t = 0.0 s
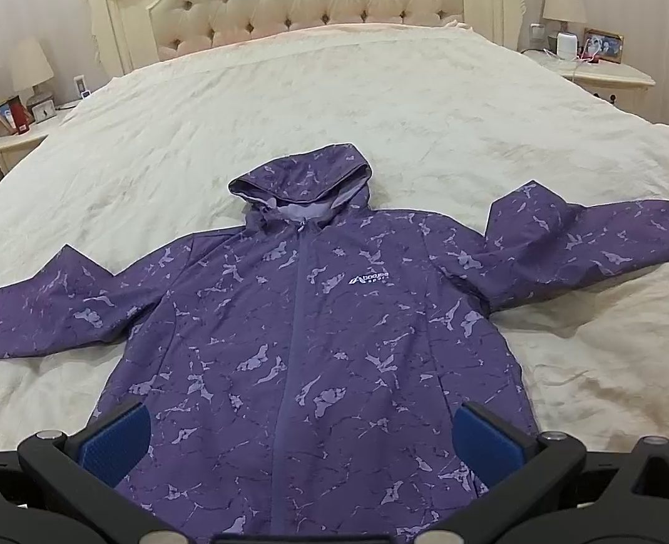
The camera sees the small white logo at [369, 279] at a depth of 57 centimeters.
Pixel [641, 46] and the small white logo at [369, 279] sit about 209 centimeters from each other.
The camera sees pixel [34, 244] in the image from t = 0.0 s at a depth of 71 centimeters.
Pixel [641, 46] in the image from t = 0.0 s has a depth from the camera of 166 centimeters.
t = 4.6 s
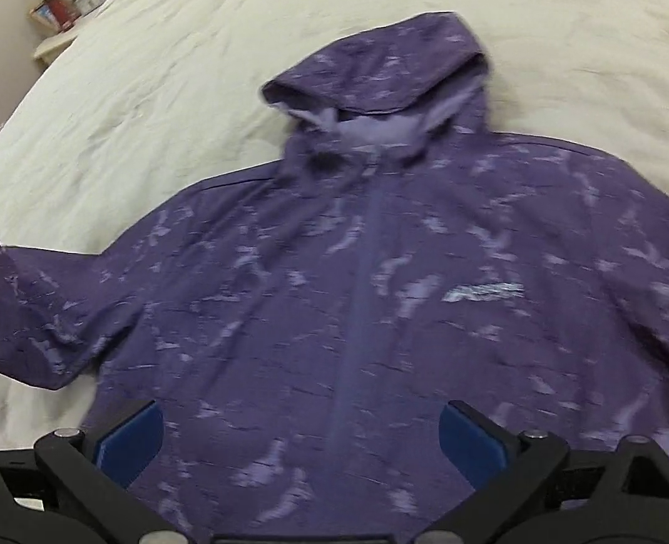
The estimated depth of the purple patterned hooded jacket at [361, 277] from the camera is 33 centimeters.
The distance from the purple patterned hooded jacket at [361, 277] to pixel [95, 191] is 36 centimeters.
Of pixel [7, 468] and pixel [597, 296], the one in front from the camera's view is pixel [7, 468].
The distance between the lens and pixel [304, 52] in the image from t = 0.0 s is 148 centimeters.
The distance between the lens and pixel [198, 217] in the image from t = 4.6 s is 40 centimeters.
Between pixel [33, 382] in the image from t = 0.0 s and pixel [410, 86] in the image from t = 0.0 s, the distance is 110 centimeters.
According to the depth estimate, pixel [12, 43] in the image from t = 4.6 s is 131 centimeters from the camera.
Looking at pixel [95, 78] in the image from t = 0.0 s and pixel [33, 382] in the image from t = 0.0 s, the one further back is pixel [95, 78] in the image from t = 0.0 s.
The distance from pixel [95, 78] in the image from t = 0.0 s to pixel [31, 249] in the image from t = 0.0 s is 147 centimeters.
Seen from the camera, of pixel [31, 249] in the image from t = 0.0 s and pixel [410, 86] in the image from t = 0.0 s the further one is pixel [410, 86] in the image from t = 0.0 s.
